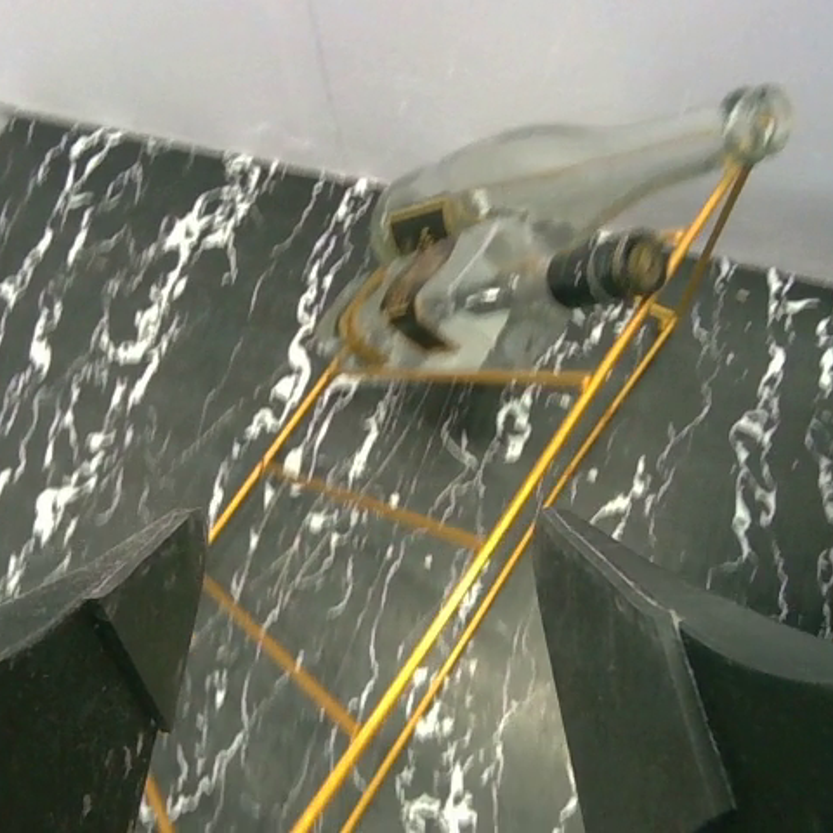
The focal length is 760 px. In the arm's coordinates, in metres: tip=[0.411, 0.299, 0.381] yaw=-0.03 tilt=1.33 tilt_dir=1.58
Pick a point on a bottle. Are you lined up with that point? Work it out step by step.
Bottle: pixel (563, 174)
Going straight down, the gripper lands at: (455, 702)
Offset right in the picture ~ 0.084 m
Offset up in the picture ~ 0.251 m
Picture right, in the arm's axes = (cos(yaw), sin(yaw)) = (cos(-0.03), sin(-0.03)) = (1.000, -0.030)
Picture up, in the arm's axes = (-sin(yaw), cos(yaw)) = (0.030, 1.000)
Move = offset right * picture right + offset up * picture up = 0.084 * (1.000, -0.030) + 0.251 * (0.030, 1.000) = (0.092, 0.248) m
Target = tip + move = (0.411, 0.299) + (0.092, 0.248) = (0.503, 0.547) m
Distance to move = sqrt(0.092**2 + 0.248**2) = 0.265 m
Lined up (within 0.02 m)? 0.265 >= 0.02, so no
